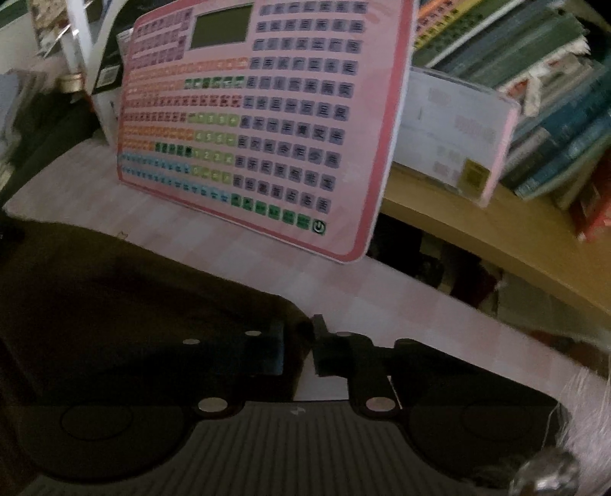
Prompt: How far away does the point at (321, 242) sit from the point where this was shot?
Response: 19.6 centimeters

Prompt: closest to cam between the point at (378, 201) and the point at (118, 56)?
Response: The point at (378, 201)

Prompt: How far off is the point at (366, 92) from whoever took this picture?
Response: 14.8 centimeters

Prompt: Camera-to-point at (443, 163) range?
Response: 17.1 centimeters

